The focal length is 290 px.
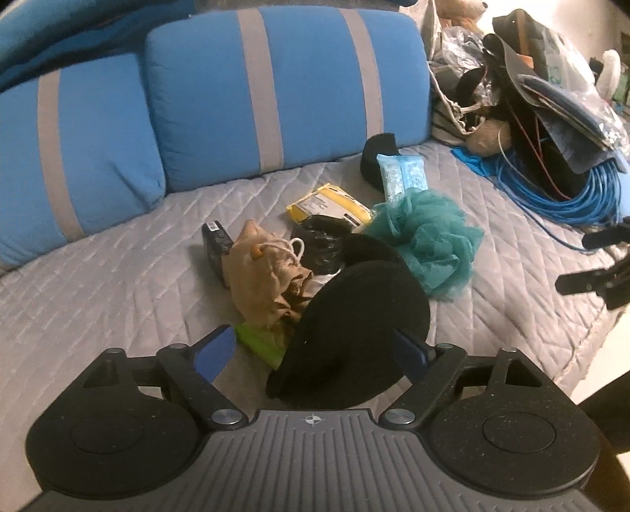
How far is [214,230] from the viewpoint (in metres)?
0.34

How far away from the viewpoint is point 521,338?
26.1 centimetres

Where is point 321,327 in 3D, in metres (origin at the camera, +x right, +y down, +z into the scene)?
(0.005, 0.037, 0.168)

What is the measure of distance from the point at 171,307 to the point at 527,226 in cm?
55.5

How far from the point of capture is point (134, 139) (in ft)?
1.29

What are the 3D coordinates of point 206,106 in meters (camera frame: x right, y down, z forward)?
(-0.176, -0.259, 0.416)

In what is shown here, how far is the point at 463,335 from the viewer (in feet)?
0.90

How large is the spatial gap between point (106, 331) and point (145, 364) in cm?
27.6

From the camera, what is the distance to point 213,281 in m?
0.34

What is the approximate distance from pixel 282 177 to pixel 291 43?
0.26 meters

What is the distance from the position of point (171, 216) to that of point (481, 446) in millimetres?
490

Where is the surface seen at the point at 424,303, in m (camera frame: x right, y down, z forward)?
(0.078, 0.028, 0.194)

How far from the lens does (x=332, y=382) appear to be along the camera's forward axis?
18.3cm

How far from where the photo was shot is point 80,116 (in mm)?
320

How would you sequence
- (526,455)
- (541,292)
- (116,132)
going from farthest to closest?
1. (116,132)
2. (541,292)
3. (526,455)

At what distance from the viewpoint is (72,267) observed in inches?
14.33

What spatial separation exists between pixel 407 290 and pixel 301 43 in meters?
0.48

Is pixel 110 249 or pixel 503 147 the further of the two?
pixel 503 147

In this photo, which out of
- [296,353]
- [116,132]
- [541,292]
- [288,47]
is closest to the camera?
[296,353]

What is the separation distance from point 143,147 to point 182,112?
87mm

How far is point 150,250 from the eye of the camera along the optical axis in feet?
1.25

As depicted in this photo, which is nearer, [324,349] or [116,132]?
[324,349]
